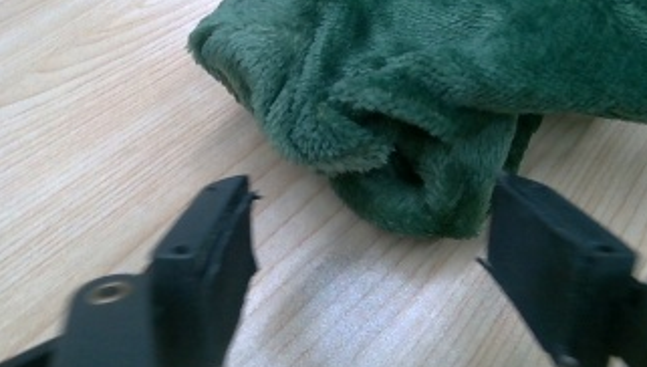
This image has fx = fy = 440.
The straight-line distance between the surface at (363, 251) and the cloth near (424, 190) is 31mm.
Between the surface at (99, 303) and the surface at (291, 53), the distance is 75mm.
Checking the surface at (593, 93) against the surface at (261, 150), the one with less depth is the surface at (593, 93).
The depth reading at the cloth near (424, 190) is 120mm.
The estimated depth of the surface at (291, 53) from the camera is 114mm.
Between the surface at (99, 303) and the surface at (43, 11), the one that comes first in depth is the surface at (99, 303).
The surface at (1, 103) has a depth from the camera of 182mm.
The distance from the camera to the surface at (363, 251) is 139mm.
